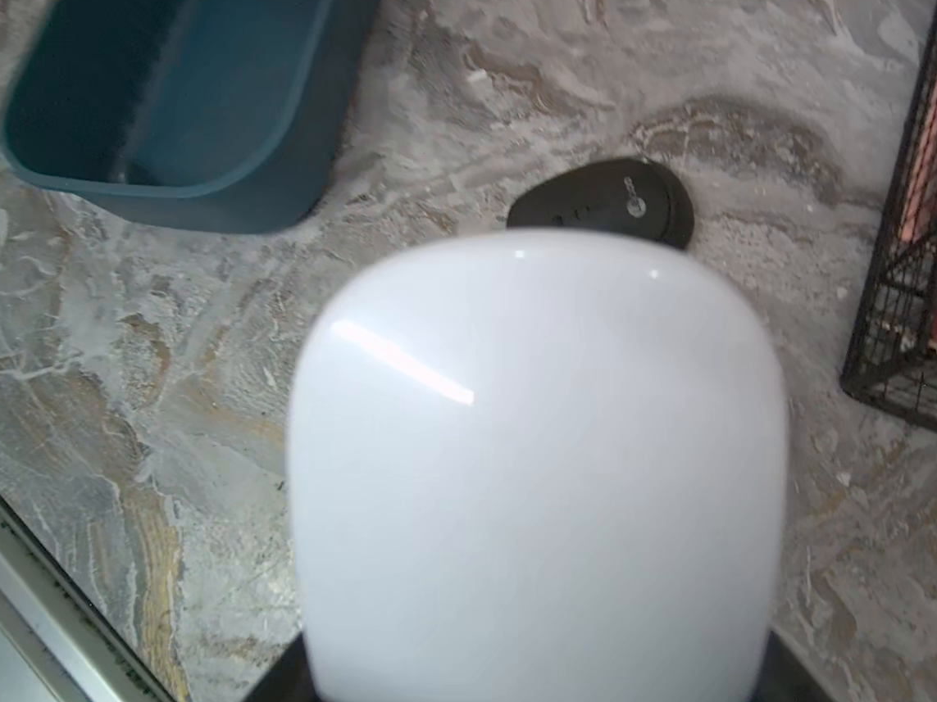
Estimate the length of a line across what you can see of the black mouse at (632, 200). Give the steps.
Actual size ≈ 8.4 cm
Edge pixels: (532, 188), (693, 208)
Apparent size = √((693 - 532)² + (208 - 188)²) = 162 px
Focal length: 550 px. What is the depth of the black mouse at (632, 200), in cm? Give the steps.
Depth = focal length × actual size / apparent size = 550 × 8.4 / 162 = 28.5 cm
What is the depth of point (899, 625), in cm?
23.2
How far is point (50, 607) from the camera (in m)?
0.267
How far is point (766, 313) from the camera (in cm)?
28.1
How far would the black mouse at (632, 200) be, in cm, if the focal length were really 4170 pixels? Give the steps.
Depth = focal length × actual size / apparent size = 4170 × 8.4 / 162 = 216.2 cm
